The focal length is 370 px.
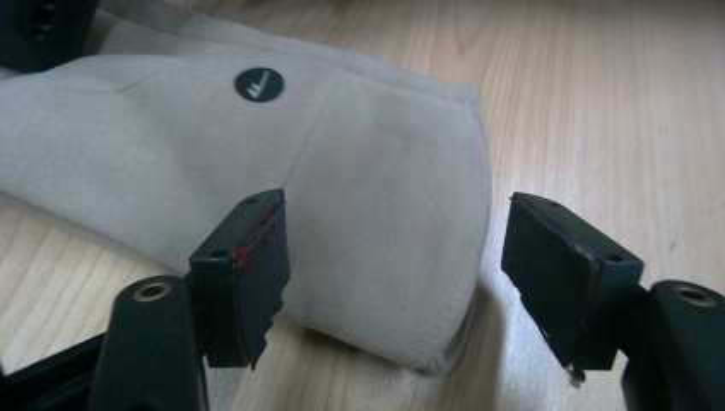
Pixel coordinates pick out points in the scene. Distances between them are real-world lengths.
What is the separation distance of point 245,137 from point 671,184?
14.3 centimetres

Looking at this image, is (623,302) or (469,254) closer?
(623,302)

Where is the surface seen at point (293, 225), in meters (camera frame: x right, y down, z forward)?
(-0.019, 0.005, 0.101)

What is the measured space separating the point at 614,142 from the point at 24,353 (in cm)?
20.0

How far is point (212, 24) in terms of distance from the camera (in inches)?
6.02

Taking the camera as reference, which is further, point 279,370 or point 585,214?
point 585,214

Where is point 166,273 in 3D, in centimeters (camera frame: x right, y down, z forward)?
(-5.4, 1.9, 10.2)

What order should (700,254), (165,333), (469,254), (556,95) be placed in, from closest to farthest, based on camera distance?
(165,333), (469,254), (700,254), (556,95)

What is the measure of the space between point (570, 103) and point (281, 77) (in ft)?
0.361

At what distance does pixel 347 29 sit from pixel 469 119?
0.251 feet

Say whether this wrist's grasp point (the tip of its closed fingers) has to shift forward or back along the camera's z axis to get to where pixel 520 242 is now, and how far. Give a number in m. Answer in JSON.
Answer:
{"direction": "back", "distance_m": 0.026}

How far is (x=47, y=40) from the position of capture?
0.351ft

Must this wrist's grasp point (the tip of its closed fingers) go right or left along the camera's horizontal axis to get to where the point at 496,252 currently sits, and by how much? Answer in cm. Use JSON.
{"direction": "right", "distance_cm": 2.8}

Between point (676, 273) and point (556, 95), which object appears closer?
point (676, 273)

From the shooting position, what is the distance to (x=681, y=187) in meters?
0.126

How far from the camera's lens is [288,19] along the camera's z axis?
0.547 ft

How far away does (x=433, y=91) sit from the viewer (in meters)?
0.133

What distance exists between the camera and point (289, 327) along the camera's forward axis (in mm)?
98

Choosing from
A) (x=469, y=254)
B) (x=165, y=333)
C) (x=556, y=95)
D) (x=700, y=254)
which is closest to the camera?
(x=165, y=333)

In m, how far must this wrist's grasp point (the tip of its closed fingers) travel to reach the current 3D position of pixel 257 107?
0.058

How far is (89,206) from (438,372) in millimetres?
102

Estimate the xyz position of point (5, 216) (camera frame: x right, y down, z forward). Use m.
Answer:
(-0.118, 0.004, 0.122)

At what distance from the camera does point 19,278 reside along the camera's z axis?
0.113 metres

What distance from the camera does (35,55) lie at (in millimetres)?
110

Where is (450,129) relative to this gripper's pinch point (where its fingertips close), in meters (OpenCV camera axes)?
(0.018, -0.032, 0.005)

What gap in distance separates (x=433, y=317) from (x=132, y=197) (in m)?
0.084

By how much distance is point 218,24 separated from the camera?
153 mm
